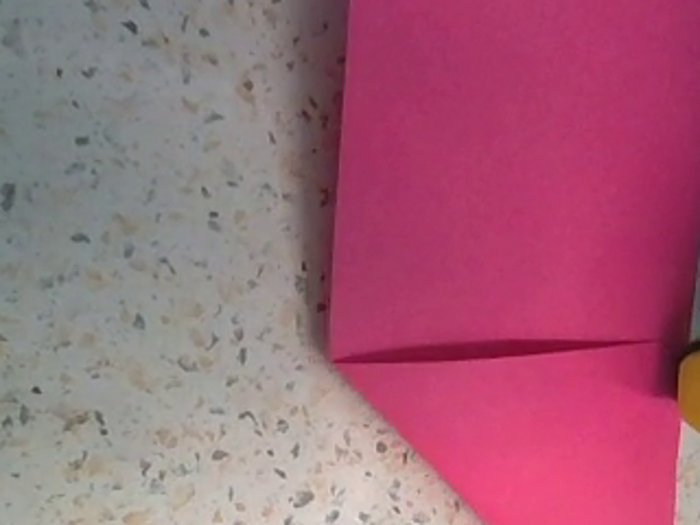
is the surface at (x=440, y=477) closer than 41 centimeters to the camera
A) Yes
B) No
A
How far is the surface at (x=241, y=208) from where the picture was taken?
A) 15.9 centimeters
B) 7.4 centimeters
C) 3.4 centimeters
A
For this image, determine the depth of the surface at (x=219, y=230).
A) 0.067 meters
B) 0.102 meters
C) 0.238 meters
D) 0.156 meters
D
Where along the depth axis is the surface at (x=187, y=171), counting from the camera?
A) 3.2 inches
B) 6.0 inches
B
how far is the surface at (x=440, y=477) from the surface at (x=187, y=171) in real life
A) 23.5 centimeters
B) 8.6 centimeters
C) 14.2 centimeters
B
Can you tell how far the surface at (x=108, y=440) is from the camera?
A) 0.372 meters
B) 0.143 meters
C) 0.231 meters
B
